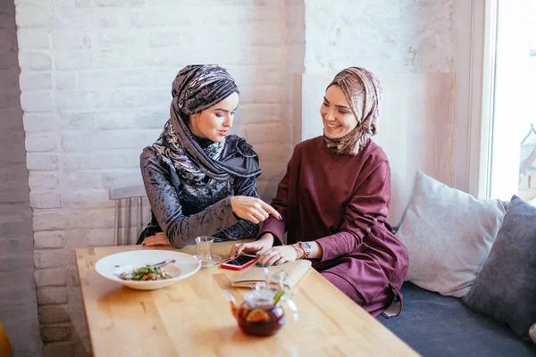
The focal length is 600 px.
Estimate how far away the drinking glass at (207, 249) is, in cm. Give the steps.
Edge pixels: (200, 236), (211, 266)
Physical size parallel to the image plane ≈ 10.5 cm
Size in the image = sqrt((211 - 200)^2 + (266 - 236)^2) = 32 px
Depth = focal length * physical size / size in the image = 600 * 10.5 / 32 = 196.9 cm
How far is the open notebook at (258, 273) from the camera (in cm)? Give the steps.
Edge pixels: (231, 281), (306, 272)
Physical size parallel to the image plane ≈ 22.2 cm
Size in the image = sqrt((306 - 231)^2 + (281 - 272)^2) = 76 px
Depth = focal length * physical size / size in the image = 600 * 22.2 / 76 = 175.3 cm
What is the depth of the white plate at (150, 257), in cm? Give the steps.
Edge pixels: (94, 268), (200, 268)
Physical size parallel to the image plane ≈ 32.7 cm
Size in the image = 200 - 94 = 106 px
Depth = focal length * physical size / size in the image = 600 * 32.7 / 106 = 185.1 cm
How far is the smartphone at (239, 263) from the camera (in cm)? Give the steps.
Edge pixels: (222, 268), (256, 256)
Physical size parallel to the image plane ≈ 11.6 cm
Size in the image = sqrt((256 - 222)^2 + (268 - 256)^2) = 36 px
Depth = focal length * physical size / size in the image = 600 * 11.6 / 36 = 193.3 cm
